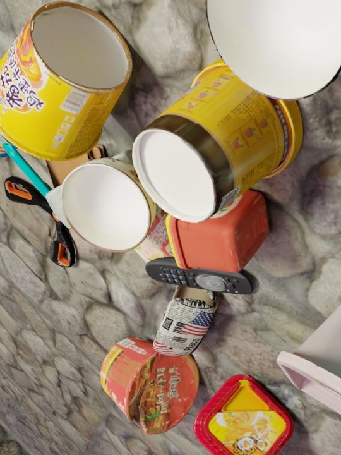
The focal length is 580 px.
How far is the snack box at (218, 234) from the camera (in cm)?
59.9
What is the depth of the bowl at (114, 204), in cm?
67.9
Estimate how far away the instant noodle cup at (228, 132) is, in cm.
51.4
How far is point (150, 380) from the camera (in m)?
0.872
